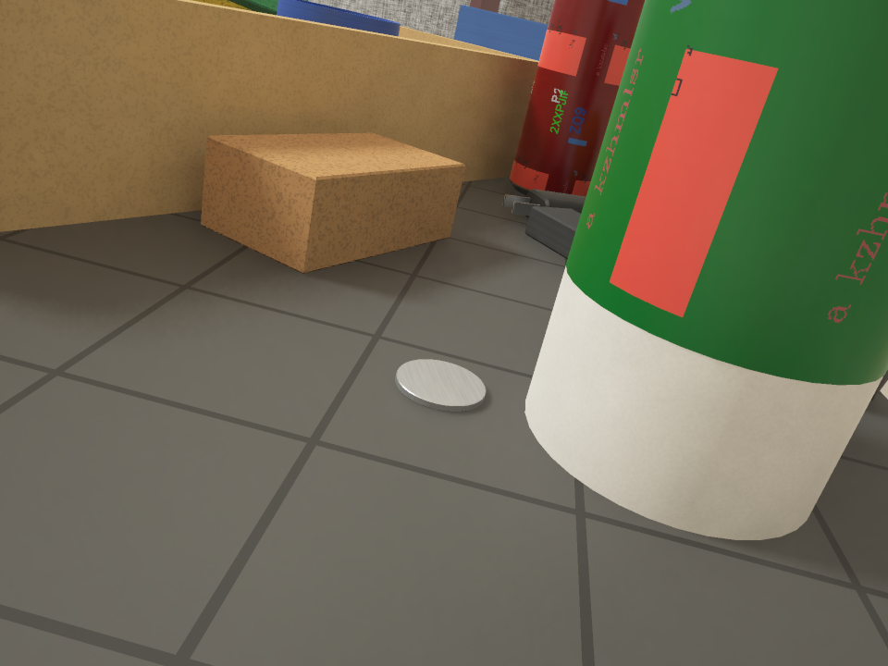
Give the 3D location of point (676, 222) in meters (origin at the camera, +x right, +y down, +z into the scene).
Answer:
(0.045, -0.021, 0.136)

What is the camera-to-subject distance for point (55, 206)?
0.23 meters

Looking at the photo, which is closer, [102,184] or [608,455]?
[608,455]

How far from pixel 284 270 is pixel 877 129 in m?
0.18

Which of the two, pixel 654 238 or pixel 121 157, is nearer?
pixel 654 238

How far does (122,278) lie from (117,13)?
3.42 inches

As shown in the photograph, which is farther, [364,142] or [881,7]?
[364,142]

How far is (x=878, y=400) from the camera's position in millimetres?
249

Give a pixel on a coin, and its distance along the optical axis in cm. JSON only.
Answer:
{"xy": [440, 385], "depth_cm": 18.5}

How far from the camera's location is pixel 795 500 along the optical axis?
0.15 metres

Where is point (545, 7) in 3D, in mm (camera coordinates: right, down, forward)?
(442, -1420, 3067)

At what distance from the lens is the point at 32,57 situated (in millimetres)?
207

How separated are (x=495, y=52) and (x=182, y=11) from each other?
0.29 metres

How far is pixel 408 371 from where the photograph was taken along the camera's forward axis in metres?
0.19

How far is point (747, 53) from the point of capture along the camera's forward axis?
0.12 m

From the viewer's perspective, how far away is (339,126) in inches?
12.81

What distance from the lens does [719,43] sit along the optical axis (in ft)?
0.41

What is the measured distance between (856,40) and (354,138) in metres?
0.22
